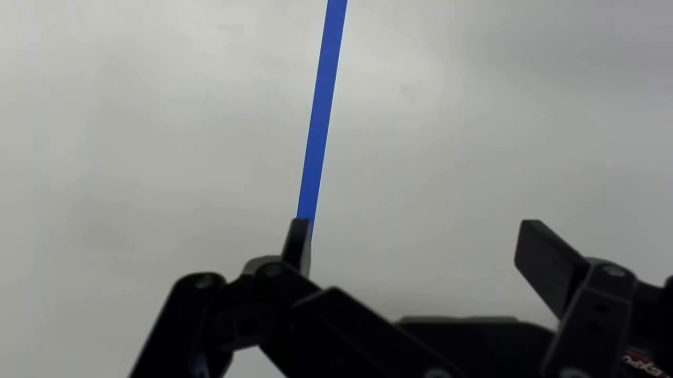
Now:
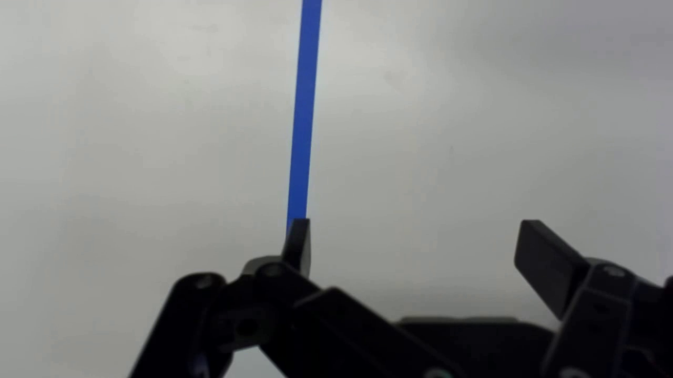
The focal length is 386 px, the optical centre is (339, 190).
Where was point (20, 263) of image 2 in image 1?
[29, 240]
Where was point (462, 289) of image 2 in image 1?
[462, 299]
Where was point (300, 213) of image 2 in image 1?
[308, 214]
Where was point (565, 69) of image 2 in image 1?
[579, 92]
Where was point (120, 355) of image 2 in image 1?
[121, 337]
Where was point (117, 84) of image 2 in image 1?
[139, 73]
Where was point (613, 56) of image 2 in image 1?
[627, 84]
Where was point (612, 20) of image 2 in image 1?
[628, 48]
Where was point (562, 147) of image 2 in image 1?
[570, 168]
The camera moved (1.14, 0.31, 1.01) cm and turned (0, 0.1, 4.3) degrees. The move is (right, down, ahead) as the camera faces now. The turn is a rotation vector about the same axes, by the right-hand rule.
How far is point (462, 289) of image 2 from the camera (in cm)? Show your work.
Match in image 1: (462, 299)
Lens distortion: small
Corrected for the turn = (462, 299) rotated by (0, -0.1, -4.3) degrees = (469, 289)
Parallax in x = 469 - 462 = 7 px, too small to triangulate
Depth by eye ~ 44.5 cm
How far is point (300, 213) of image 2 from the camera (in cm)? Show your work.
Match in image 1: (308, 214)
Lens distortion: small
Corrected for the turn = (308, 214) rotated by (0, -0.1, -4.3) degrees = (309, 216)
Parallax in x = 309 - 300 = 9 px, too small to triangulate
Depth by eye ~ 46.9 cm
